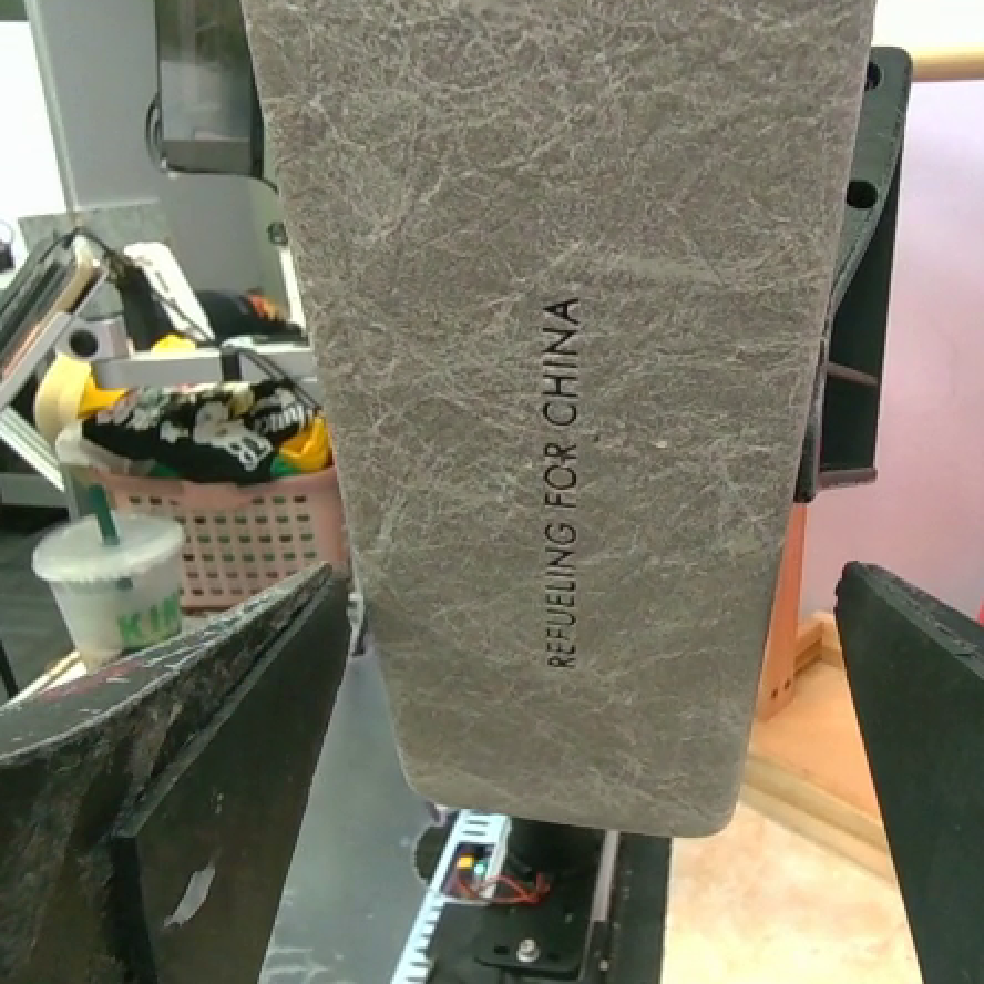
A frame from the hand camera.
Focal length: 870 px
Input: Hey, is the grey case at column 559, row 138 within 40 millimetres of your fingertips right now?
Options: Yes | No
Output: No
